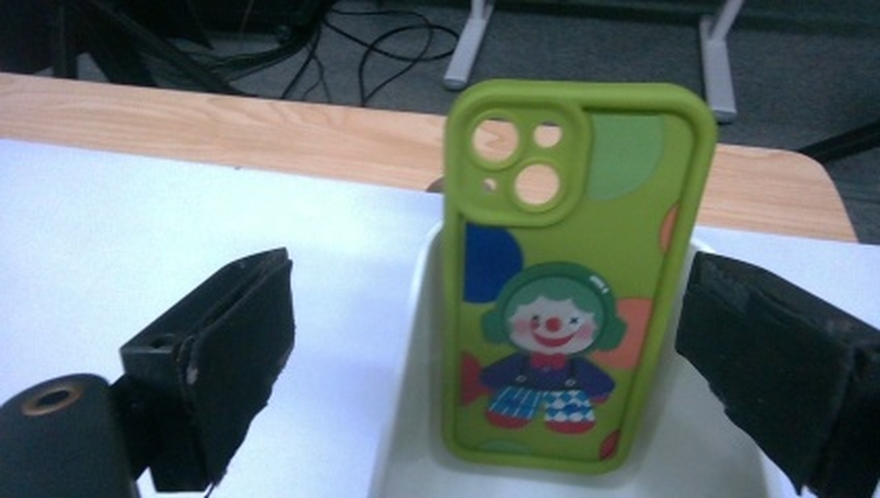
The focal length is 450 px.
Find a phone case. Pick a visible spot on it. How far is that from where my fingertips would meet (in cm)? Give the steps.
Where the fingertips would meet: at (474, 274), depth ≈ 11.2 cm
Phone case: at (567, 247), depth ≈ 14.4 cm
Forward = object depth - fingertip depth = 14.4 - 11.2 = 3.2 cm
Right of the fingertips ≈ 3.2 cm
Down from the fingertips ≈ -0.6 cm
Total distance = √(forward² + right² + down²) = √(3.2² + 3.2² + (-0.6)²) = 4.6 cm
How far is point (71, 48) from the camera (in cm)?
118.3
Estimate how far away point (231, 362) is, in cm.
7.0
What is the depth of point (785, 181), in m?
0.313
